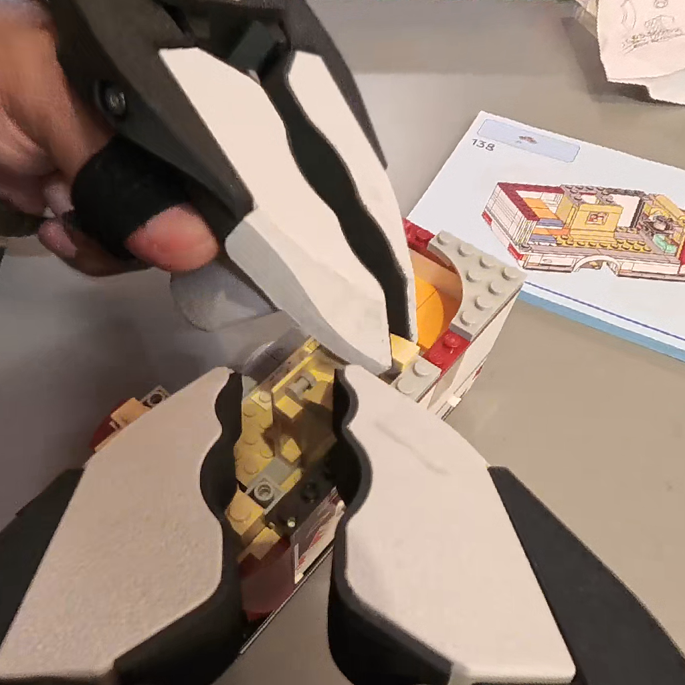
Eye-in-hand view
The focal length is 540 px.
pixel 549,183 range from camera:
31.1 cm.
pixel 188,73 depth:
12.9 cm.
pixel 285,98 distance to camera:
15.7 cm.
